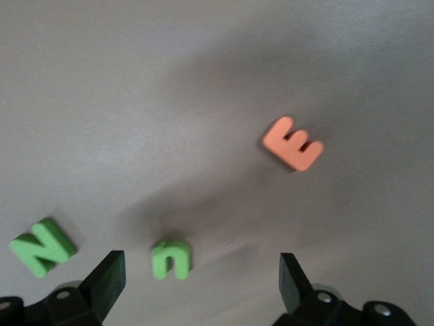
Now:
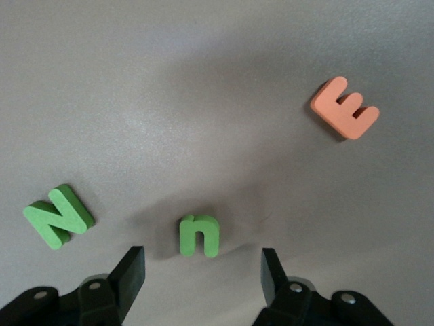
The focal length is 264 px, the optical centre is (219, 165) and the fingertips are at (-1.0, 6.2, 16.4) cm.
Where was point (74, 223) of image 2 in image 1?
[57, 253]
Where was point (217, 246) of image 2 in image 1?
[187, 269]
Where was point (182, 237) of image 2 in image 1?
[155, 262]
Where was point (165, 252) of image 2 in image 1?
[140, 277]
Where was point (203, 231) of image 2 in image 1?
[174, 256]
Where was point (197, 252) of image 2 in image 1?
[168, 276]
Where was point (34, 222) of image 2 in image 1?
[20, 254]
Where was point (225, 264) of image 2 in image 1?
[194, 285]
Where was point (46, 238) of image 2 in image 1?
[32, 268]
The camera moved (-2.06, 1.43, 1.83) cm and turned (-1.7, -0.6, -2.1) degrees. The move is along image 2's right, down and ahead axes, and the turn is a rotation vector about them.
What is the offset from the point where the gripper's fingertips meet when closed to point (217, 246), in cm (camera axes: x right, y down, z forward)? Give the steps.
In image 1: (187, 269)
Lens distortion: small
Without the rotation = (187, 269) rotated by (1.7, 0.6, 2.1) degrees = (187, 259)
Shift in x = 187 - 217 = -30 px
Pixels from centre = 187 - 219 = -32 px
Depth = (focal length * move right - pixels from centre * move ahead) / shift = (264 * (-2.06) - (-32) * 1.83) / (-30) = (-543.84 - (-58.56)) / (-30) = -485.28 / (-30) = 16.2 cm
Right of the camera = (x - centre x) * depth / focal length = (217 - 219) * 16.2 / 264 = -0.1 cm
Down from the camera = (y - centre y) * depth / focal length = (246 - 165) * 16.2 / 264 = 5.0 cm
Offset = (right, down, depth) - fingertips = (-0.1, 5.0, 16.2) - (-1.0, 6.2, 16.4) = (0.9, -1.2, -0.2) cm
Is that point where the fingertips would close? maybe
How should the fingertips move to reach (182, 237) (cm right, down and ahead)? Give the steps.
In image 1: (155, 262)
Lens distortion: small
Without the rotation = (155, 262) rotated by (1.7, 0.6, 2.1) degrees = (155, 251)
Shift in x = 155 - 182 = -27 px
Pixels from centre = 155 - 219 = -64 px
Depth = (focal length * move right - pixels from centre * move ahead) / shift = (264 * (-2.06) - (-64) * 1.83) / (-27) = (-543.84 - (-117.12)) / (-27) = -426.72 / (-27) = 15.8 cm
Right of the camera = (x - centre x) * depth / focal length = (182 - 219) * 15.8 / 264 = -2.2 cm
Down from the camera = (y - centre y) * depth / focal length = (237 - 165) * 15.8 / 264 = 4.3 cm
Offset = (right, down, depth) - fingertips = (-2.2, 4.3, 15.8) - (-1.0, 6.2, 16.4) = (-1.2, -1.9, -0.6) cm
Is that point where the fingertips would close? no
